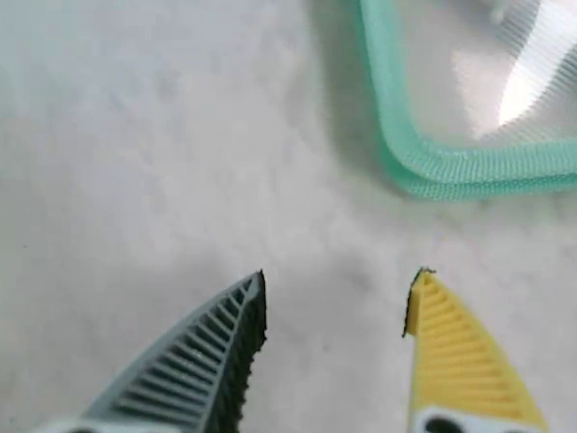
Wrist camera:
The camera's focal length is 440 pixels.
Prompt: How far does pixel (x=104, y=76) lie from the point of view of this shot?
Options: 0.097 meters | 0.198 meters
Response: 0.198 meters

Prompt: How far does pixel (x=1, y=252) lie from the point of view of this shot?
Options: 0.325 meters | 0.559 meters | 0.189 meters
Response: 0.189 meters

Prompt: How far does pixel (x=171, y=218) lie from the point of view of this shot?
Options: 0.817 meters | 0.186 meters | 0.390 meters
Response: 0.186 meters

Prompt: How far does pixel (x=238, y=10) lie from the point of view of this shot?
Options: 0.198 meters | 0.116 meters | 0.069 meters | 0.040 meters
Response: 0.198 meters

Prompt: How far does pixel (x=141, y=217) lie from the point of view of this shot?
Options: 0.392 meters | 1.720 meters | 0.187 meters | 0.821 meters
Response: 0.187 meters

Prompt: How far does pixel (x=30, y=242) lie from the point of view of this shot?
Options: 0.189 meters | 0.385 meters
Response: 0.189 meters

